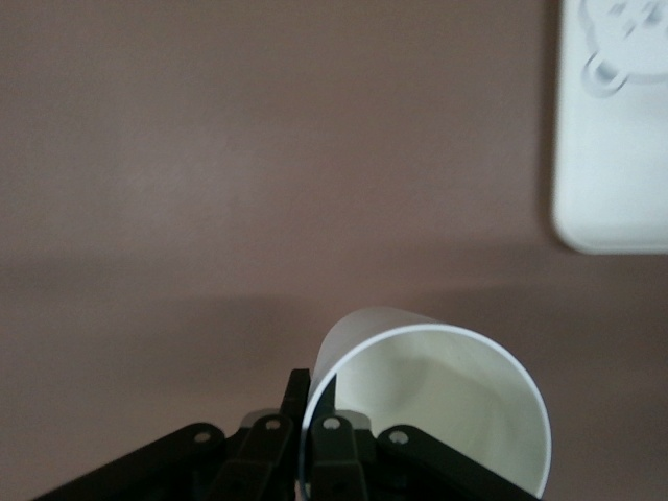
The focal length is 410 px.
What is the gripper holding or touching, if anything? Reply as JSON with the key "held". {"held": "cup"}
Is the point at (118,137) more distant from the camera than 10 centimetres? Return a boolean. true
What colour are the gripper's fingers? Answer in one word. Black
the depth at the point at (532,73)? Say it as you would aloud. thirty centimetres
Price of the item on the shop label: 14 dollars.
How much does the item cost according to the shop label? The item costs 14 dollars.
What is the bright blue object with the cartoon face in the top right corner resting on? It's white, not blue; a brownish surface.
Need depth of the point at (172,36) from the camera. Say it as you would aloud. thirty centimetres
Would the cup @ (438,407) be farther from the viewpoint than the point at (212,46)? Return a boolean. false
